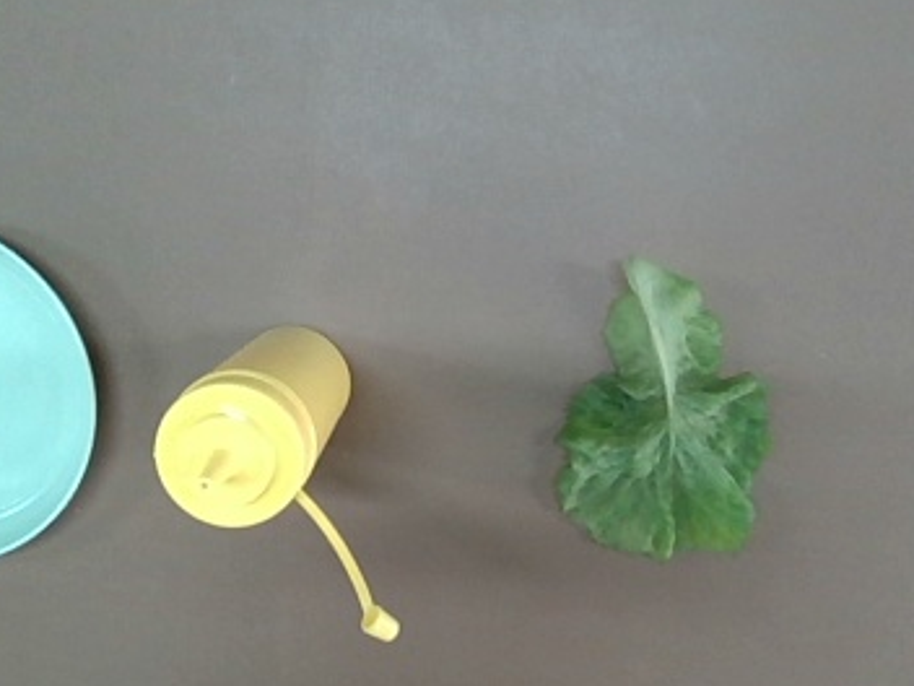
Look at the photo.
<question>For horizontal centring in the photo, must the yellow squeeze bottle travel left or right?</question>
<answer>Right</answer>
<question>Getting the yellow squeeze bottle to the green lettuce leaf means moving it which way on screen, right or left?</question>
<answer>Right</answer>
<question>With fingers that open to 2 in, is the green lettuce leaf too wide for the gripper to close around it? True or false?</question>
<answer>True</answer>
